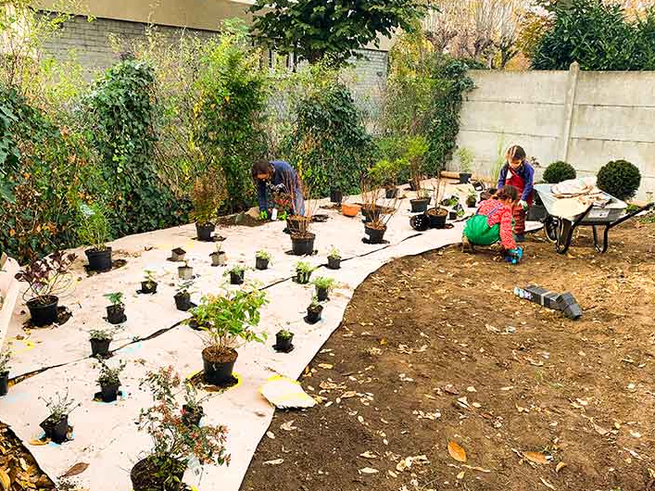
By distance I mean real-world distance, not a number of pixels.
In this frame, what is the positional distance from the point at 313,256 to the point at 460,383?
2905 mm

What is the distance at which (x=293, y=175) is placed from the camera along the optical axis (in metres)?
7.45

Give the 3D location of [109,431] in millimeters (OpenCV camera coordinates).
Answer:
(-1247, 1065, 3062)

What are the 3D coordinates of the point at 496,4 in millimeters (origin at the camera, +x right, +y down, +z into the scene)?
(6757, -9660, 21879)

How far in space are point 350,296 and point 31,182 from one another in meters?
3.24

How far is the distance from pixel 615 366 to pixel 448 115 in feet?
26.2

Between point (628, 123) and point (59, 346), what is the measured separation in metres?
8.94

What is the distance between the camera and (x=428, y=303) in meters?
5.23

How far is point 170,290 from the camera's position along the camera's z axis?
5.08 meters

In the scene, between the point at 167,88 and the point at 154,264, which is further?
the point at 167,88

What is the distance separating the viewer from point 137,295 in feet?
16.2

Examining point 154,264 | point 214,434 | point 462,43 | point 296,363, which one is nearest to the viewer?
point 214,434

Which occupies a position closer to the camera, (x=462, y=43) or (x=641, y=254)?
(x=641, y=254)

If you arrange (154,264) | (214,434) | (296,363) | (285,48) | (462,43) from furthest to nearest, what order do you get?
1. (462,43)
2. (285,48)
3. (154,264)
4. (296,363)
5. (214,434)

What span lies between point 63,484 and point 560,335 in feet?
12.6

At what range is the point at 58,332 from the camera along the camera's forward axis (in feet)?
13.8

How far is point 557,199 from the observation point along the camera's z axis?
6.46 metres

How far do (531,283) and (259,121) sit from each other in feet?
14.5

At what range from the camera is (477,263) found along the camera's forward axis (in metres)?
6.44

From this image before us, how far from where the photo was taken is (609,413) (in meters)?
3.51

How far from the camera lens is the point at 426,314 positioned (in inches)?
195

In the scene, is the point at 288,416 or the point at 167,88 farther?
the point at 167,88

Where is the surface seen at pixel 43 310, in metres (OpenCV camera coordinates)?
(-2.26, 0.52, 4.28)
